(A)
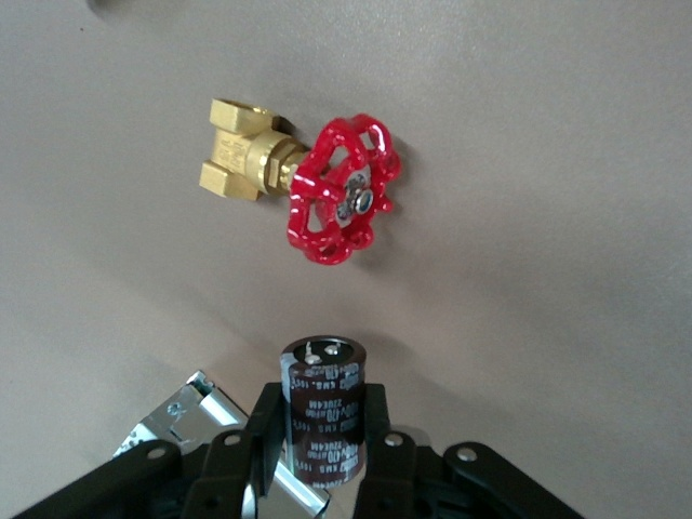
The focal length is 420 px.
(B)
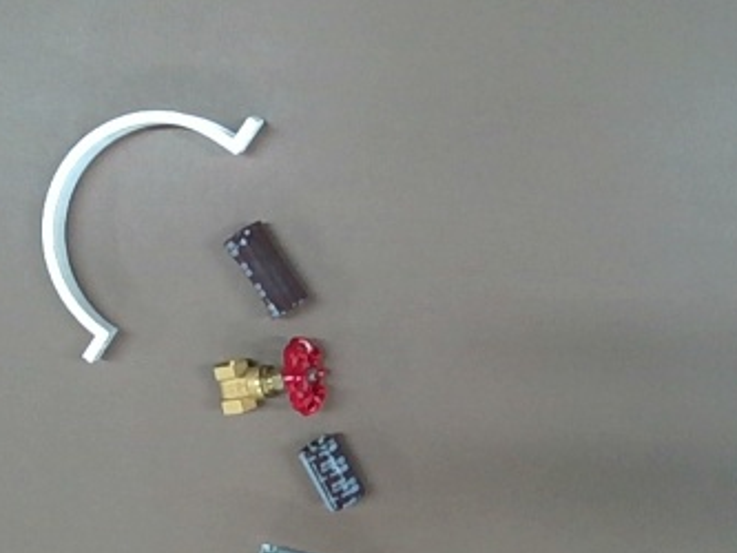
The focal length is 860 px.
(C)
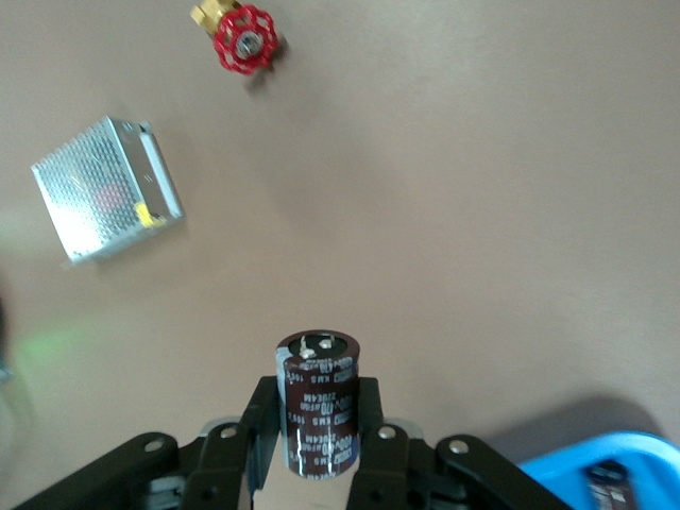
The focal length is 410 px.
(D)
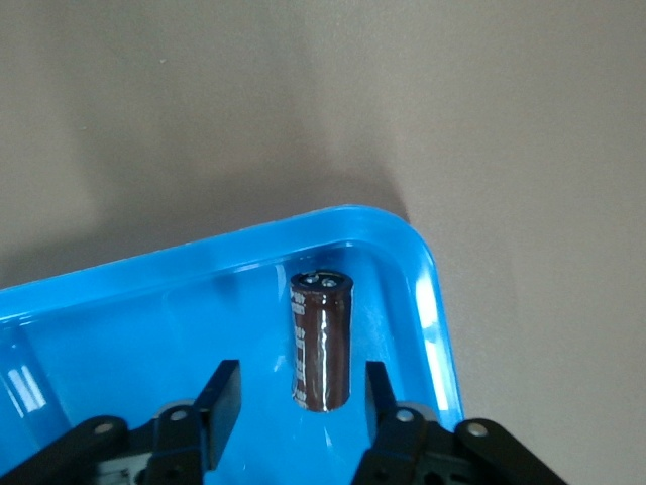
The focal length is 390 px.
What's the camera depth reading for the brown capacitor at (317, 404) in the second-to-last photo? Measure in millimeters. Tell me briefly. 138 mm, roughly.
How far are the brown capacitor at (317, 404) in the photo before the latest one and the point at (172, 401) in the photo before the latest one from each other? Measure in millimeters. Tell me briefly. The distance is about 349 mm.
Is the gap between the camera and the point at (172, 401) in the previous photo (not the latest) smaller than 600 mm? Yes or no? Yes
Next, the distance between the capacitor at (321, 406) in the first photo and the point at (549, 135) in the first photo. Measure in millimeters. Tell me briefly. Close to 120 mm.
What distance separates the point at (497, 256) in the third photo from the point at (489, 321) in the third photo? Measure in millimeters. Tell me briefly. My estimate is 51 mm.
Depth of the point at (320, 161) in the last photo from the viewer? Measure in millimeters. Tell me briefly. 183 mm or so.
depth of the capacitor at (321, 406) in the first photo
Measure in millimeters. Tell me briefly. Roughly 138 mm.
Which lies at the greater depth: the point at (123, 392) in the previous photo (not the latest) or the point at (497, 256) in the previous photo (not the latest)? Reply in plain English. Probably the point at (123, 392) in the previous photo (not the latest).
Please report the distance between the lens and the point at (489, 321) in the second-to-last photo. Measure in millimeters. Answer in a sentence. The camera is 318 mm from the point at (489, 321) in the second-to-last photo.
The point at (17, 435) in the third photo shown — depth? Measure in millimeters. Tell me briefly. It's about 510 mm away.
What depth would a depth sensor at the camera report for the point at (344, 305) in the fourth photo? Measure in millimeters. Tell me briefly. Close to 172 mm.
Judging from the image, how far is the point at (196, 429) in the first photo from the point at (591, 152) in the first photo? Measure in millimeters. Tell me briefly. I'd say 205 mm.
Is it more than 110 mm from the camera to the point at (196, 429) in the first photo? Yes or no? Yes
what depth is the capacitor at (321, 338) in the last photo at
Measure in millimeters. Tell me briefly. The depth is 172 mm.
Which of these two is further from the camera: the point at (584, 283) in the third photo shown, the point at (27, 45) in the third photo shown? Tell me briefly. It's the point at (27, 45) in the third photo shown.
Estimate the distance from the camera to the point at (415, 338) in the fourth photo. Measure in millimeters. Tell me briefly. About 172 mm.
